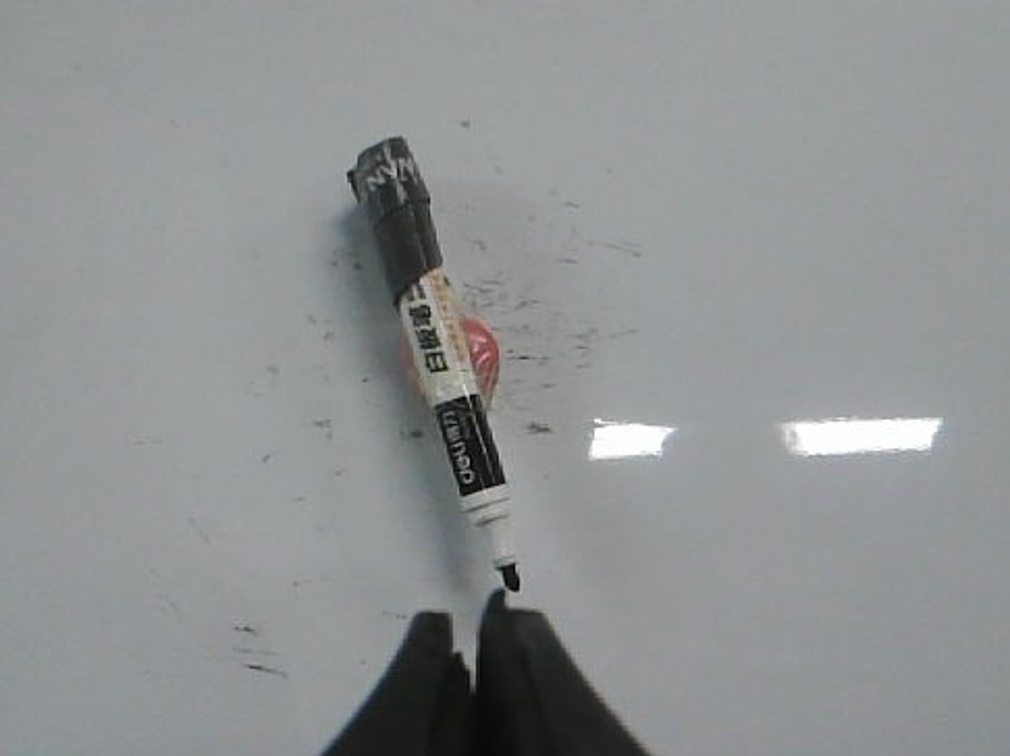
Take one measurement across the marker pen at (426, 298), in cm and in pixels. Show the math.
Real span: about 12.7 cm
Opposite edges: (374, 146), (515, 552)
Apparent span = sqrt((515 - 374)^2 + (552 - 146)^2) = 430 px
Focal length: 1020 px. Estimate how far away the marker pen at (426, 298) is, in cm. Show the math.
Distance from the camera = focal length * real span / apparent span = 1020 * 12.7 / 430 = 30.1 cm
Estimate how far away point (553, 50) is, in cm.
32.8
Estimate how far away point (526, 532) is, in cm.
32.2
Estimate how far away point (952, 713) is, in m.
0.315
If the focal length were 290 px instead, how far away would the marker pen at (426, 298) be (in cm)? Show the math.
Distance from the camera = focal length * real span / apparent span = 290 * 12.7 / 430 = 8.6 cm
